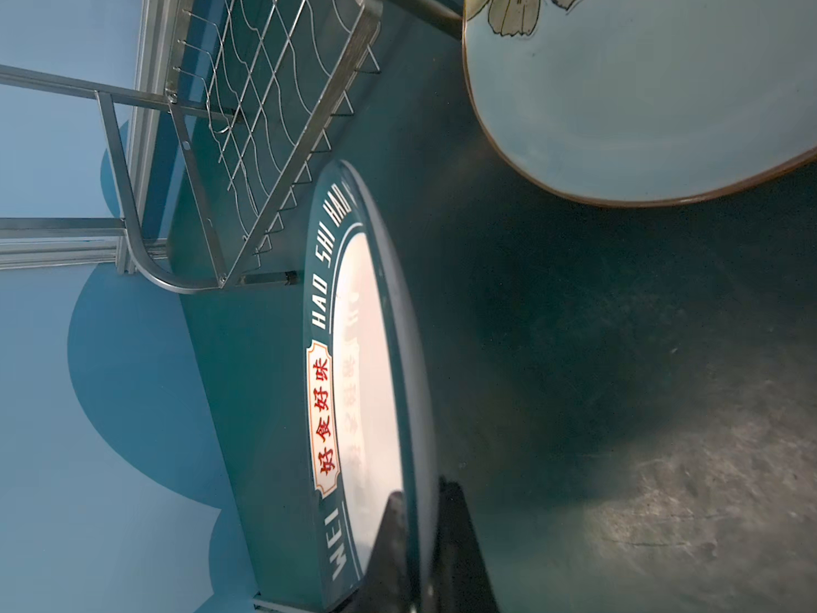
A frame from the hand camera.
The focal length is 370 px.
Straight-line range from the fingertips to the flower: 24 cm.
Measured from the fingertips, the plate located at x=647, y=97 is 20 cm away.
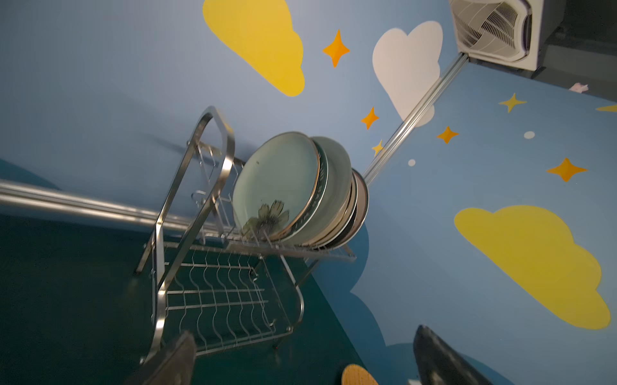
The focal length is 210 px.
Straight-line range from the fingertips to the plate located at x=275, y=189: 34 cm.
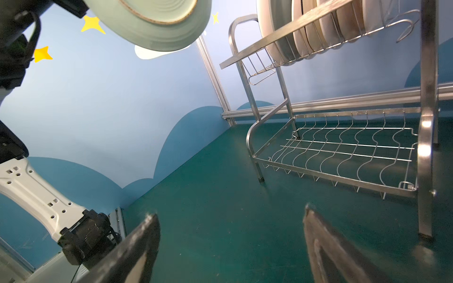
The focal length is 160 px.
Straight-line range from the fingertips to the plate located at x=351, y=30: 28 cm.
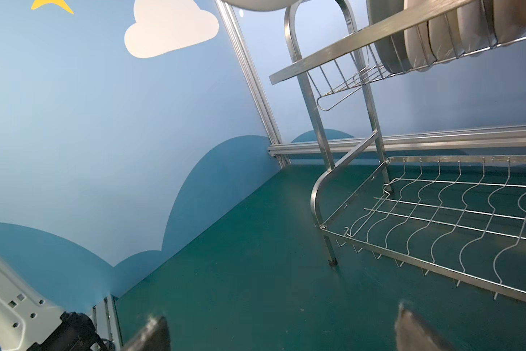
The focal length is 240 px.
Straight-line range from the fingertips to the plate located at x=386, y=5: 26 cm.
